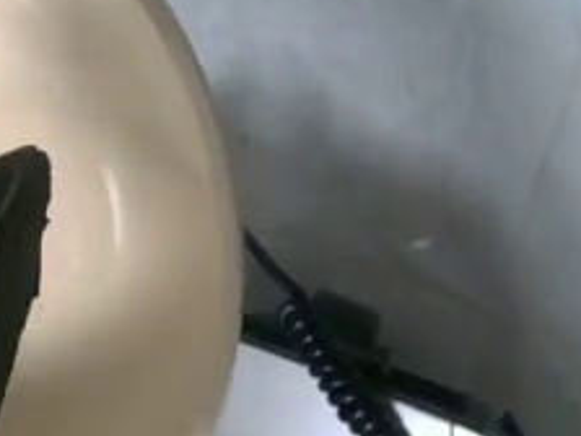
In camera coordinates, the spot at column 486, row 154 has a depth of 680 mm.
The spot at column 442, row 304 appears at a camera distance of 690 mm.
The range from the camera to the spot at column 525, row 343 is 676 mm.
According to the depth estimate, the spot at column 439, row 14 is 683 mm from the camera.
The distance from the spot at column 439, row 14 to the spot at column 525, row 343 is 274 mm.
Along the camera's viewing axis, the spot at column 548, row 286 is 671 mm out.
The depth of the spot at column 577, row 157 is 663 mm.
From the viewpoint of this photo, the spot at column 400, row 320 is 698 mm away.
